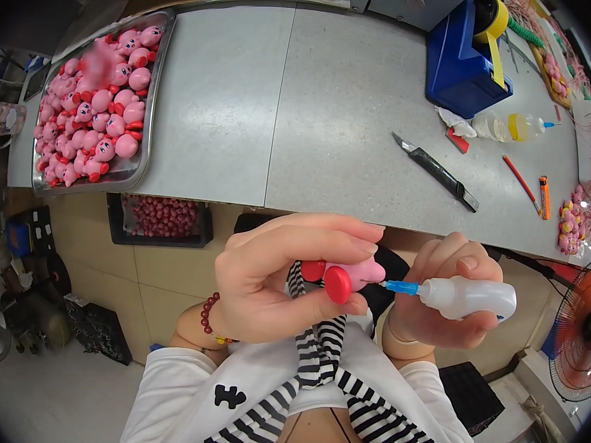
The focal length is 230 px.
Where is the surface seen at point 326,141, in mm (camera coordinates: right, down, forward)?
(32, -82, 221)

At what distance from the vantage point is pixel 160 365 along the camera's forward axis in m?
0.188

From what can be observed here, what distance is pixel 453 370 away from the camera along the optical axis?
43.34 inches

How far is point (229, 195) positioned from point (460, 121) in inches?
11.00

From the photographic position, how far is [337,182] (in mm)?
229

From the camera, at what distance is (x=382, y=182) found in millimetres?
229

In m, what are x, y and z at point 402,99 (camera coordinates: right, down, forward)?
(0.122, -0.140, 0.211)

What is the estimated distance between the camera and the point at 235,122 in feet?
0.706

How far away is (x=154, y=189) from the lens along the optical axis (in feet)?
0.742

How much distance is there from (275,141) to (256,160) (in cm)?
2.8

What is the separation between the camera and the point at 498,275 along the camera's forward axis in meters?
0.087

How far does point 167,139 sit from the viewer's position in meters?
0.214

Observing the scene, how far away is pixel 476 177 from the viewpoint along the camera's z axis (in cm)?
22.6

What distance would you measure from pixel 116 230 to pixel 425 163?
51.61 inches

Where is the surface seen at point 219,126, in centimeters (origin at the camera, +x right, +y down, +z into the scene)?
(-7.9, -10.1, 21.5)
